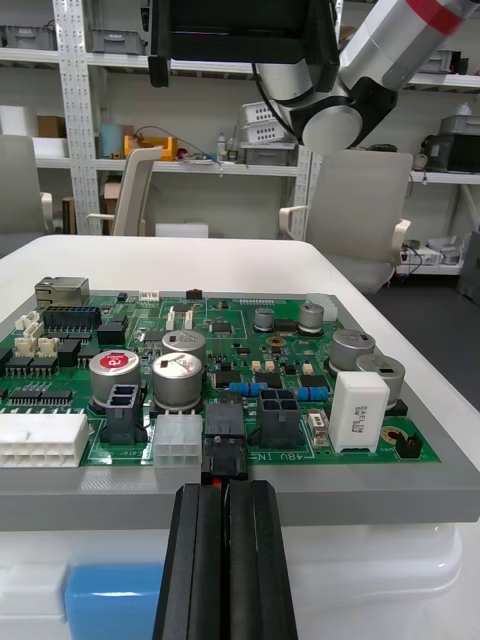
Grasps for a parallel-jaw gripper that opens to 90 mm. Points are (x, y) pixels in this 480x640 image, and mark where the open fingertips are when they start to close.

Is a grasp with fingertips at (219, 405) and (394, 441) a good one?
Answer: No

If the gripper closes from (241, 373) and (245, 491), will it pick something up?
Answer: No

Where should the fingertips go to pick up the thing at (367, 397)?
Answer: [[303, 391], [321, 463]]

